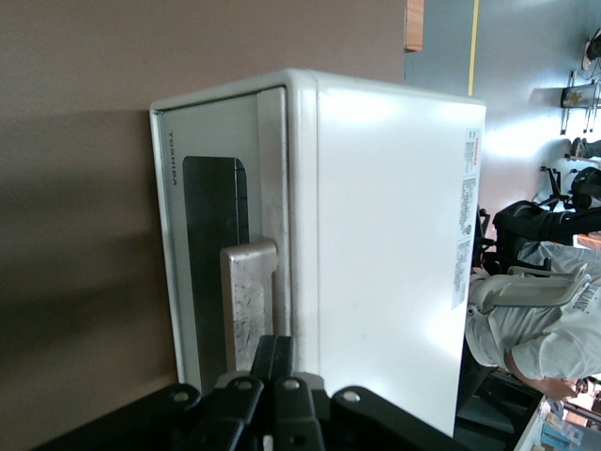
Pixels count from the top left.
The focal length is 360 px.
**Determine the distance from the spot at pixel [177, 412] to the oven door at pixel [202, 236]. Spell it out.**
One hundred seventy-seven millimetres.

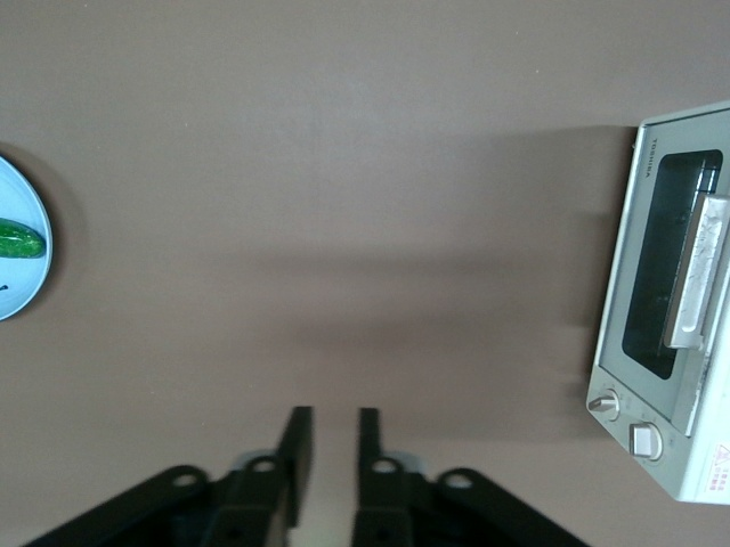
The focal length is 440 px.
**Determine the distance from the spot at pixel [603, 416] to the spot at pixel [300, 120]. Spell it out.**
Five hundred seven millimetres.

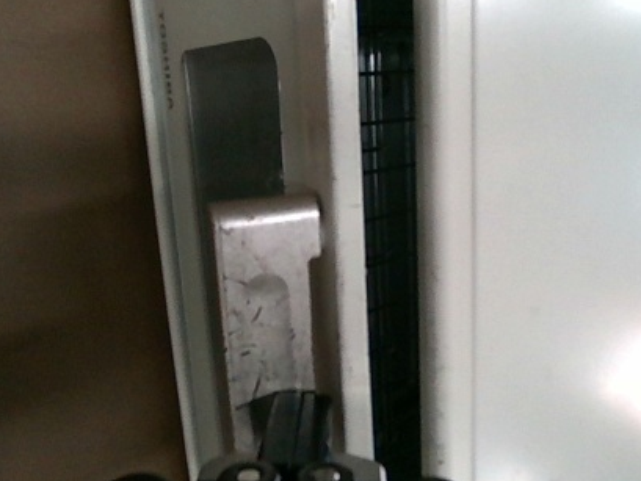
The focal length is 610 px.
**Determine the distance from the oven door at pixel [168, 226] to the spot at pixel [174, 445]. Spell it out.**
One hundred forty-one millimetres.

